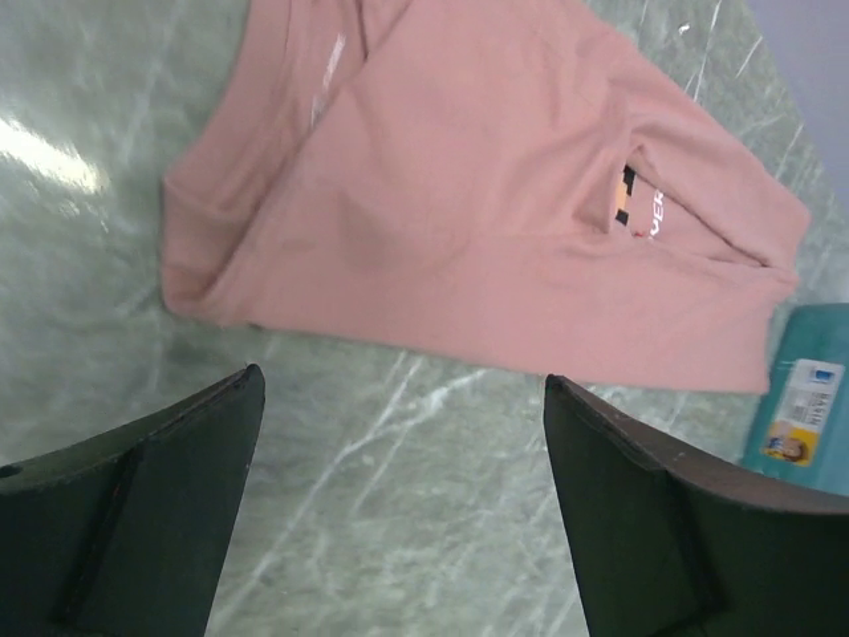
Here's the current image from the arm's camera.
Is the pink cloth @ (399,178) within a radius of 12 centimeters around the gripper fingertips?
No.

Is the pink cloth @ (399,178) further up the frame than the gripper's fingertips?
Yes.

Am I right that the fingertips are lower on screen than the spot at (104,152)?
Yes.

